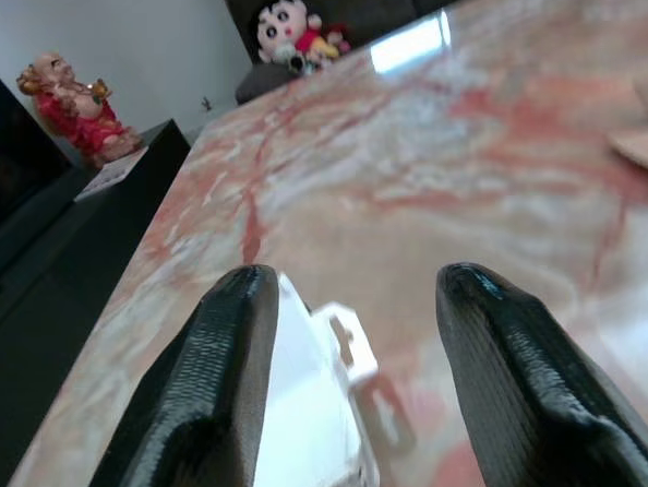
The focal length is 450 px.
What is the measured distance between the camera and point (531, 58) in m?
0.46

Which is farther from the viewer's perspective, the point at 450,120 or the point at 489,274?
the point at 450,120

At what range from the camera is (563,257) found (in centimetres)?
23.4

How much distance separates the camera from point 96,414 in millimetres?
294

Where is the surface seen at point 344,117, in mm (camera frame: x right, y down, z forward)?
(25, -156, 549)

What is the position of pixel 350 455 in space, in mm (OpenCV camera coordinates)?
(10, 80, 166)

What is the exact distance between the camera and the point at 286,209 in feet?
1.37

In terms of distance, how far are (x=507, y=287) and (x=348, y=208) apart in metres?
0.29

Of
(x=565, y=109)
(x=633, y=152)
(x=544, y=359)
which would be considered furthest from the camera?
(x=565, y=109)

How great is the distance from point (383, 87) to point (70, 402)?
19.04 inches

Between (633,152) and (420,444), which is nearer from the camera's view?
(420,444)

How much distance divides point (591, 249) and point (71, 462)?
325 millimetres

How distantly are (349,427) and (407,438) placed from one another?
0.03m

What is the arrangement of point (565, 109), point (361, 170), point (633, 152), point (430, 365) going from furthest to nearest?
point (361, 170) > point (565, 109) > point (633, 152) > point (430, 365)

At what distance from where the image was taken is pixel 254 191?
484mm

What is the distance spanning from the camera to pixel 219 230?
442 mm

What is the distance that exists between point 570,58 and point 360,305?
33.4cm

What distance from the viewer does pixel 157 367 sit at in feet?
0.21

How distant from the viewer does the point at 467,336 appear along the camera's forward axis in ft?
0.28

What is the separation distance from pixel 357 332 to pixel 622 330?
11.5 centimetres

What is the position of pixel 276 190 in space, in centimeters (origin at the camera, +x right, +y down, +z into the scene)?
(-5.0, -5.5, 46.0)

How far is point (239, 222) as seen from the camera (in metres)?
0.44

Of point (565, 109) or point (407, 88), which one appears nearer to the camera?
point (565, 109)
